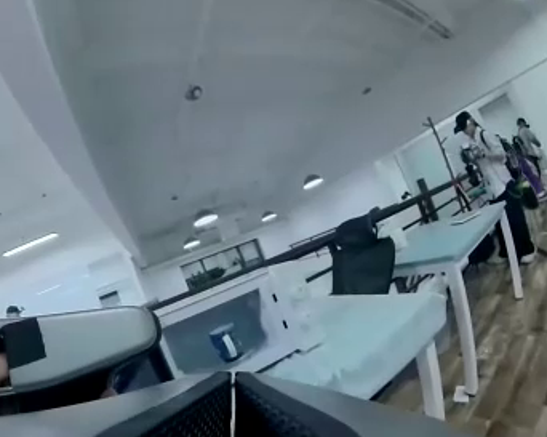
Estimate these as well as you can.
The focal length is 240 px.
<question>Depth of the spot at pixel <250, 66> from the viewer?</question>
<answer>289.3 cm</answer>
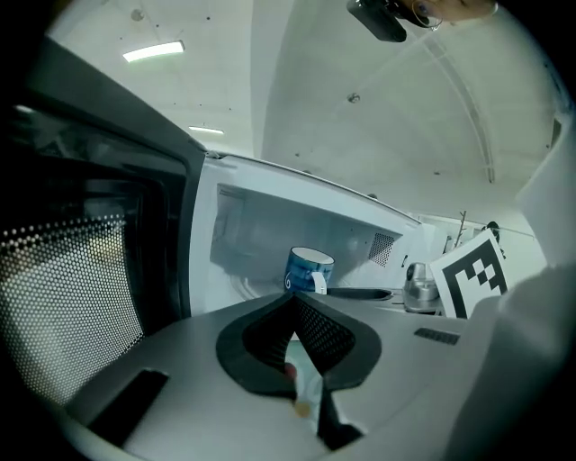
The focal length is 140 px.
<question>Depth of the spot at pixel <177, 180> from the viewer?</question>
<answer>8.1 cm</answer>
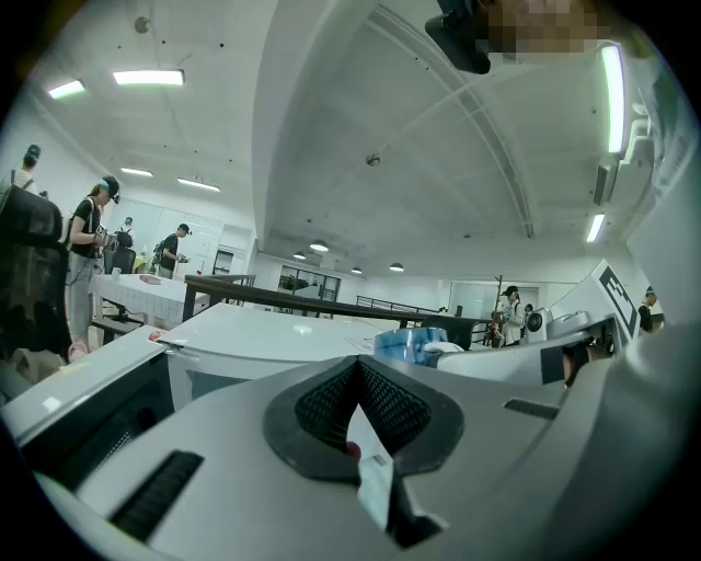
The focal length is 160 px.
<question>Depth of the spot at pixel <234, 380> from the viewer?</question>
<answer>14.4 cm</answer>
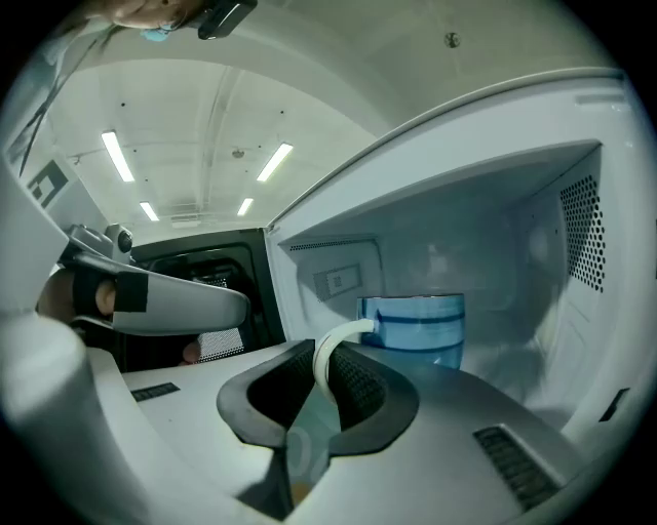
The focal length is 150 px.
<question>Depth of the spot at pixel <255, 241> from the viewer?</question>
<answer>20.1 cm</answer>
